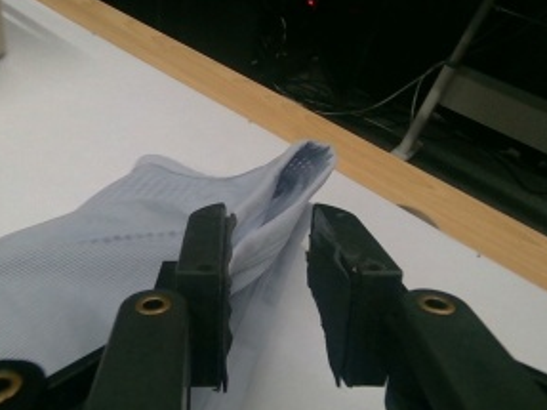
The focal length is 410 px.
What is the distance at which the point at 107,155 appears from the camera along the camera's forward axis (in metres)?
0.28

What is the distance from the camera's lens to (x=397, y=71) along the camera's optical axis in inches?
63.96

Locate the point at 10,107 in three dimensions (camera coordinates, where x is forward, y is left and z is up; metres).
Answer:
(0.290, 0.195, 0.073)

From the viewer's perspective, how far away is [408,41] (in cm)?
154.7

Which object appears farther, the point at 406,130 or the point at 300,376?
the point at 406,130

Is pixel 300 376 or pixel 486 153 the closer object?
pixel 300 376

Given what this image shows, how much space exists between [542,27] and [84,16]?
55.50 inches

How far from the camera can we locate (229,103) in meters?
0.41

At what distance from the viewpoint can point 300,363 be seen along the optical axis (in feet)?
0.66

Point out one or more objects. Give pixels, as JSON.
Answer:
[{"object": "raised fabric peak", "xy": [298, 174]}]

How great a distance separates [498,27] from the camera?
1380 mm

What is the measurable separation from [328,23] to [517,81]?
0.76 metres

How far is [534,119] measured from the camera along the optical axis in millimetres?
1435

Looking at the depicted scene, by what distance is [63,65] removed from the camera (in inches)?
13.74

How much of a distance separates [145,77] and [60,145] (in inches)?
4.88

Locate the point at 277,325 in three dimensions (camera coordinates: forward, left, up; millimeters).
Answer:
(215, -2, -62)

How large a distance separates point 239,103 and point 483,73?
4.405ft
